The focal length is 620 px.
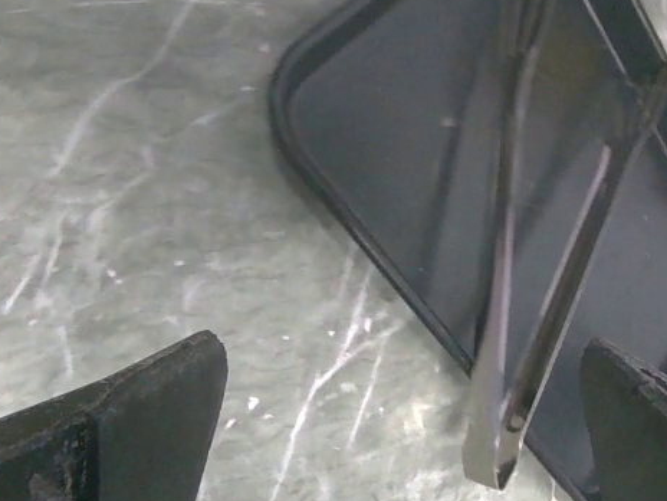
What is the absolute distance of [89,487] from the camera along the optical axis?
0.095m

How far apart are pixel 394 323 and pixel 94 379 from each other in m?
0.140

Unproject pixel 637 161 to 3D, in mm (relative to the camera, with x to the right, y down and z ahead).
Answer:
(203, -60, 392)

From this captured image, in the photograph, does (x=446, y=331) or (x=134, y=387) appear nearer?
(x=134, y=387)

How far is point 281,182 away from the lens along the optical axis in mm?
297

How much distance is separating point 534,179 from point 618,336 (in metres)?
0.124

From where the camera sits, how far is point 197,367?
0.448 feet

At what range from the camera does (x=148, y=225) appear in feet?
0.904

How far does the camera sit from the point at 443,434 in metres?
0.333

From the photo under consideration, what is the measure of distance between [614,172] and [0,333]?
31.4 cm

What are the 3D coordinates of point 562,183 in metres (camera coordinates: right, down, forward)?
(0.141, -0.041, 0.366)

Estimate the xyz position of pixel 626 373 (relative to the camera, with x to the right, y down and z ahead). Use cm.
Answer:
(5.4, 2.3, 10.8)

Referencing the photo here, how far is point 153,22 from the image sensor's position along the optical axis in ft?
0.905

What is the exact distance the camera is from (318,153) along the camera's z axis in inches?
11.94

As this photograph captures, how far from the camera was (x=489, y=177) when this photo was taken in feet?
1.130

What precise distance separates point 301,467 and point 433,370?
85 mm

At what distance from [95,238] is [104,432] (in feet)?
0.597

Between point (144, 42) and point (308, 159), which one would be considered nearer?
point (144, 42)

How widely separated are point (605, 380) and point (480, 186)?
23.4 cm

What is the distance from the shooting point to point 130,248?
0.272 metres

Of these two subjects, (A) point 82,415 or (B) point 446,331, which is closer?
(A) point 82,415

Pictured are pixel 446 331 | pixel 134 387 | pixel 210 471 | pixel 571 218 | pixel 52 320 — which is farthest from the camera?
pixel 571 218

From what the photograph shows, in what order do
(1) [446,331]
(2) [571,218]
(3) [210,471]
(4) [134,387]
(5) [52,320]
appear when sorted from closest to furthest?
1. (4) [134,387]
2. (5) [52,320]
3. (3) [210,471]
4. (1) [446,331]
5. (2) [571,218]
